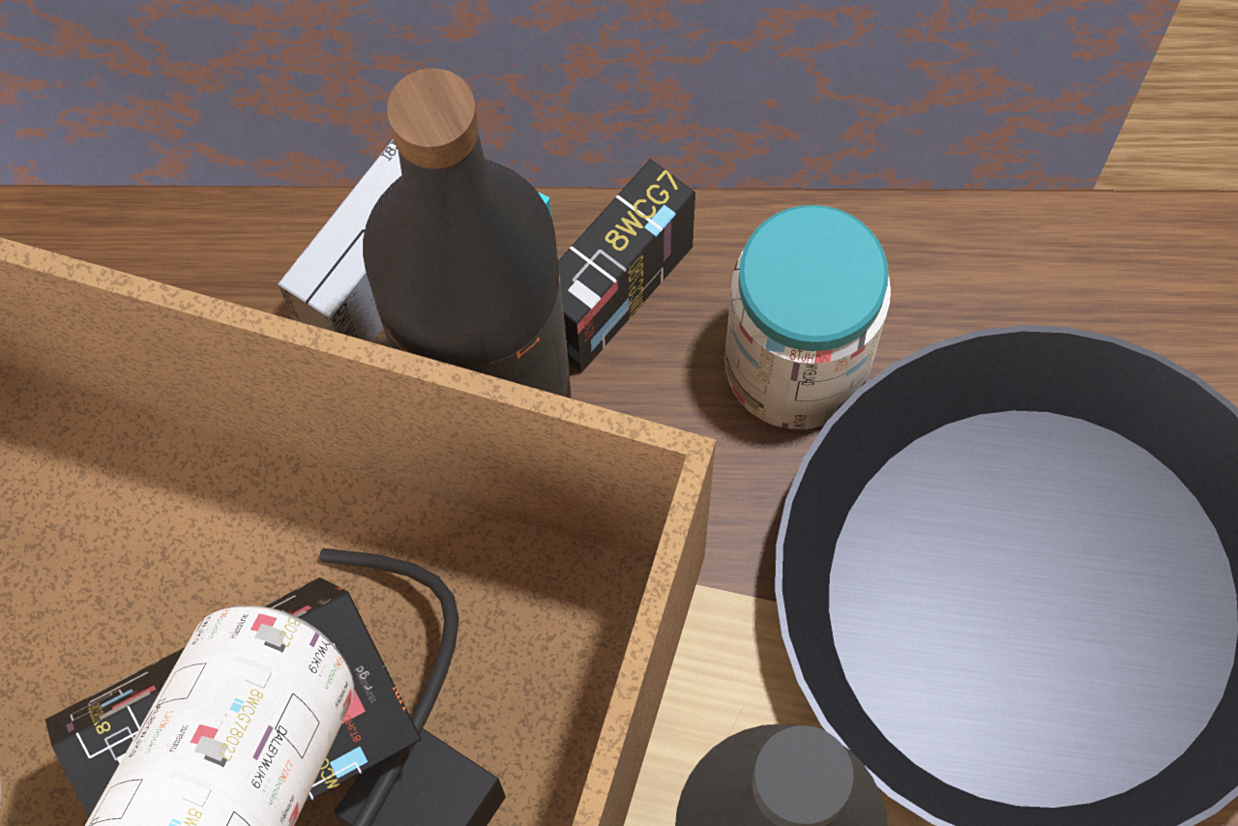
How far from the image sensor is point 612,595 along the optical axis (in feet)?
3.195

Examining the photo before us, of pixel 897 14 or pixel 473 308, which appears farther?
pixel 897 14

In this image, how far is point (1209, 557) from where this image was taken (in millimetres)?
975

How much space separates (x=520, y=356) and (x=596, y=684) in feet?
0.582

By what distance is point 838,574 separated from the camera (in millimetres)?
974

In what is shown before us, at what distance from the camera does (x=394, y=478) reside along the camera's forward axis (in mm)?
981

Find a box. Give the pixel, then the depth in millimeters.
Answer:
(623,259), 963 millimeters

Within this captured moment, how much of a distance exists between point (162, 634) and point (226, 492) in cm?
7.2

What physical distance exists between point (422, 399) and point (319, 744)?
0.493ft

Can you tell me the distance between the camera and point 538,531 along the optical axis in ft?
3.230

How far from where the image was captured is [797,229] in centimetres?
91.2

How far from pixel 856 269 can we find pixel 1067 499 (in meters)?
0.167

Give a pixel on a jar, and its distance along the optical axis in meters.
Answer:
(805, 315), 0.899 meters

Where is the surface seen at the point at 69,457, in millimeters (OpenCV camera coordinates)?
(-259, 21, 999)

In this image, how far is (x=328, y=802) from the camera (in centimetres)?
94.4

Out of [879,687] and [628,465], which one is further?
[879,687]

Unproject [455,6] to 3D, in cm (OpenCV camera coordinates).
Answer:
(-11.3, -28.0, 146.1)

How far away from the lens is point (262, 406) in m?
0.935
